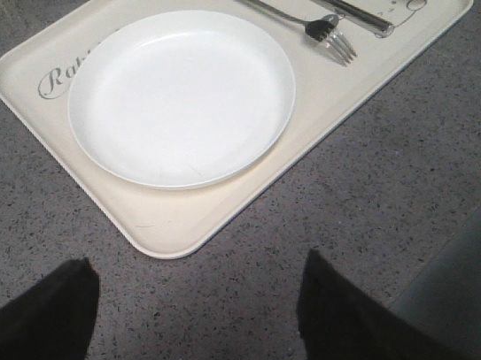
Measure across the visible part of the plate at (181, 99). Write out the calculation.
Actual span ≈ 18.3 cm
Edge pixels: (68, 99), (294, 99)
Apparent span = 294 - 68 = 226 px
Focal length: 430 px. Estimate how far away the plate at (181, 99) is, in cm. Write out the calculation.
Distance from the camera = focal length × actual span / apparent span = 430 × 18.3 / 226 = 34.8 cm
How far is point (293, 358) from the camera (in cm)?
26.4
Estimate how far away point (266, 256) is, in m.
0.297
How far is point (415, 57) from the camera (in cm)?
36.8
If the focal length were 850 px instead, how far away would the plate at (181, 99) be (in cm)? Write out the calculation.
Distance from the camera = focal length × actual span / apparent span = 850 × 18.3 / 226 = 68.8 cm
